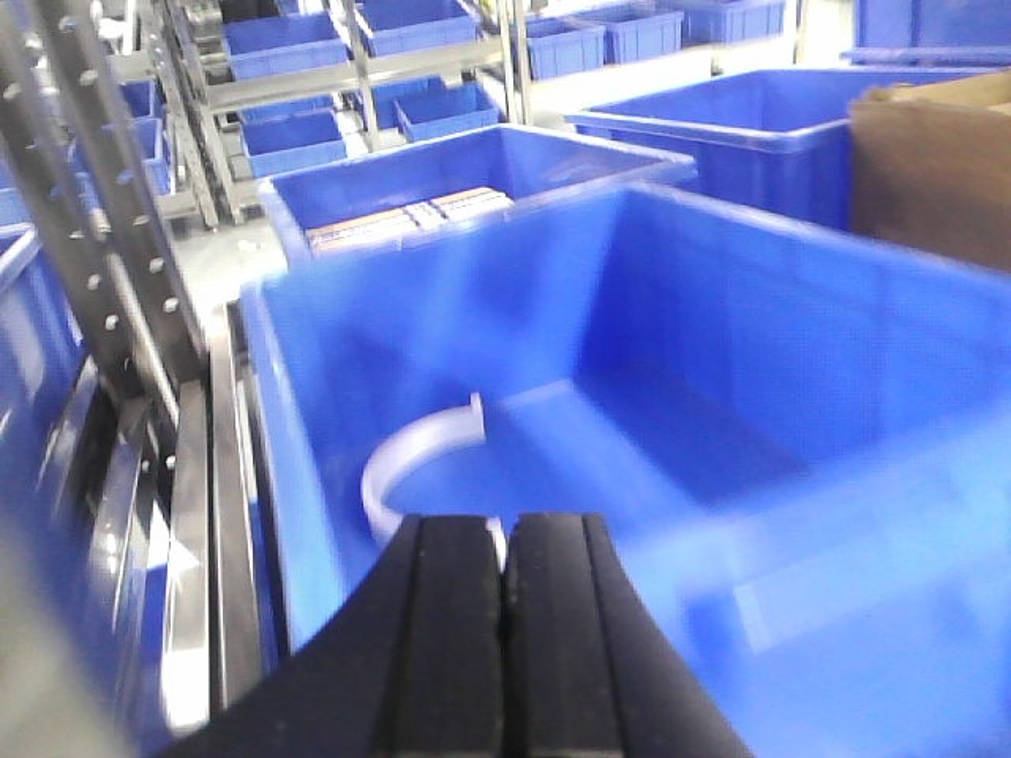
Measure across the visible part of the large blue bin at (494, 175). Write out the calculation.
Physical size ≈ 36.9 cm
Opposite edges: (271, 220), (632, 148)
Size in the image = sqrt((632 - 271)^2 + (220 - 148)^2) = 368 px
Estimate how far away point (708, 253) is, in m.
0.546
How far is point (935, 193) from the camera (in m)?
0.635
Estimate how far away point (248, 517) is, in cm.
56.1
